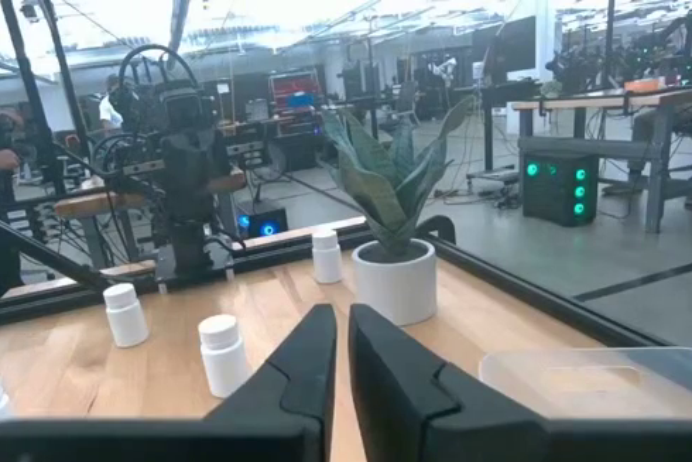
Considering only width, is the white cap @ column 219, row 332 narrow enough to pass between fingers opened to 60mm? True or false?

true

Measured from the camera's view, what's the offset of the bottle @ column 124, row 308 from the white cap @ column 219, row 332 in left/right, up/down and forward/back? [millimetres] A rough figure will do.

left: 135 / up: 6 / forward: 129

